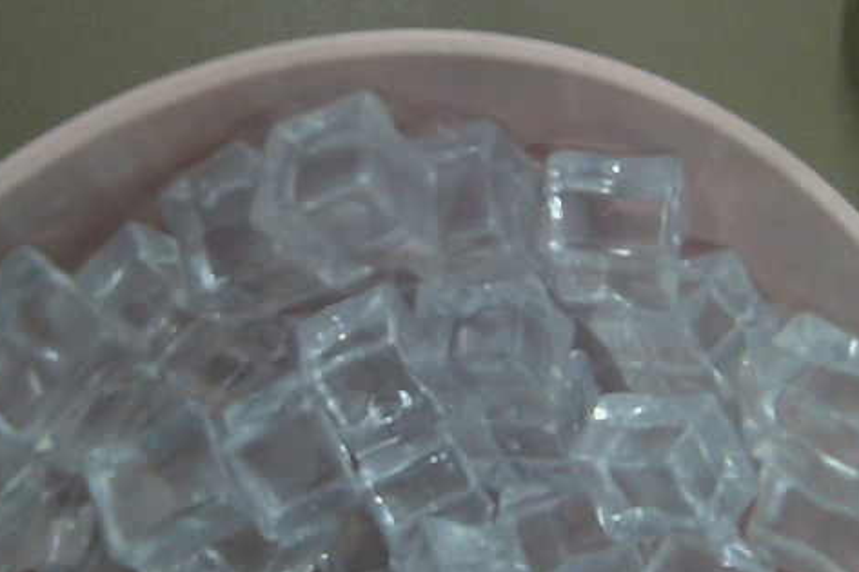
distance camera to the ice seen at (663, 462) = 15 cm
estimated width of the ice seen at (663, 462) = 3 cm
